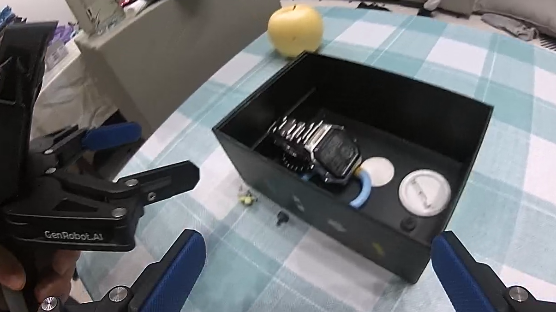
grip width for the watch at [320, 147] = 4.1 centimetres.
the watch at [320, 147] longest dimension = 8.0 centimetres.
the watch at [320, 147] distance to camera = 21.1 centimetres.
